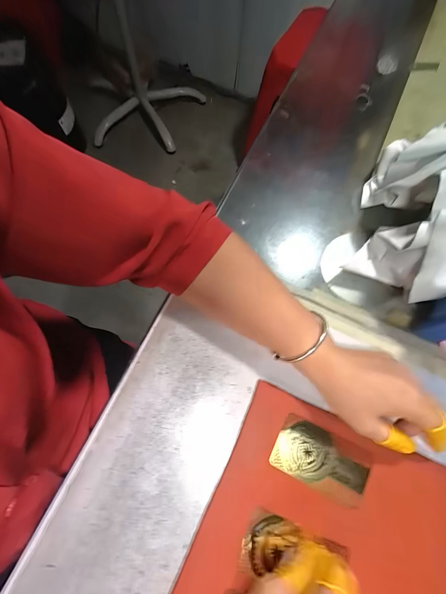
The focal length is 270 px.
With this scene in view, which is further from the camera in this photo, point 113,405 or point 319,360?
point 113,405

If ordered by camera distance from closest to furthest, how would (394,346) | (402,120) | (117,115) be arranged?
(394,346), (402,120), (117,115)

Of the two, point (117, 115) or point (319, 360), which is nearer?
point (319, 360)

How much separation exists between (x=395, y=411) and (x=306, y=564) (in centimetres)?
13.8

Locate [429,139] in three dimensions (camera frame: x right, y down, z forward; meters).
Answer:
(0.210, -0.159, 0.277)

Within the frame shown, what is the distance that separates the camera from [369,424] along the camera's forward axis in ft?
0.747

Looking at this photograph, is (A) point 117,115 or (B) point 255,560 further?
(A) point 117,115

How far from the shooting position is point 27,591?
224 mm

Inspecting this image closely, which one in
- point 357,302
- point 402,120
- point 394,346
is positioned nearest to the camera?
point 394,346

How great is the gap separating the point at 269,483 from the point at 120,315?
102.7 cm

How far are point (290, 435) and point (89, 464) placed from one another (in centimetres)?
18.7

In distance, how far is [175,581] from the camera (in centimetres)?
23.0

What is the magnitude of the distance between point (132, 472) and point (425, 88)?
638 mm

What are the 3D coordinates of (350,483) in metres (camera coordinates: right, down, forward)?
(0.115, 0.169, 0.247)

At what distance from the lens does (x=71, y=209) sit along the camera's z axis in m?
0.190

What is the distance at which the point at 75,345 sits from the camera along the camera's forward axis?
15.88 inches

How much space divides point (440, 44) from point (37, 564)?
3.033ft

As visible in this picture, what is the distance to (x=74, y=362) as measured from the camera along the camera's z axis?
0.411 meters

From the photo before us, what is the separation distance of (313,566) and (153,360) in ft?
0.698

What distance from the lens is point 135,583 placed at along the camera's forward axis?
0.229 metres

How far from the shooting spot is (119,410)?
0.869ft

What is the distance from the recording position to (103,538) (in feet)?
0.776

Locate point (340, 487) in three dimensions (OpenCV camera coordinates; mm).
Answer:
(105, 171, 245)
